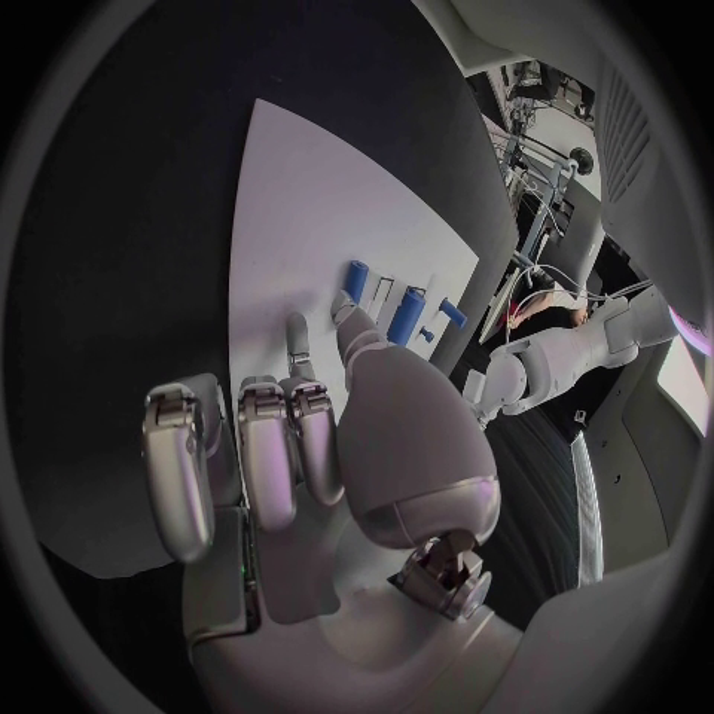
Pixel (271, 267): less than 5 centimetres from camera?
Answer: No
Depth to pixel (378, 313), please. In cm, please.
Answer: Looks like 19 centimetres.
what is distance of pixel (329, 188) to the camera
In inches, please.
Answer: Depth: 4 inches.
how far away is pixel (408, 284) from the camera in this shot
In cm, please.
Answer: Pixel (408, 284) sits about 21 centimetres away.
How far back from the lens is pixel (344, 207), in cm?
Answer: Roughly 12 centimetres.
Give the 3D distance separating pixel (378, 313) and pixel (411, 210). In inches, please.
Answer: Best guess: 3 inches.
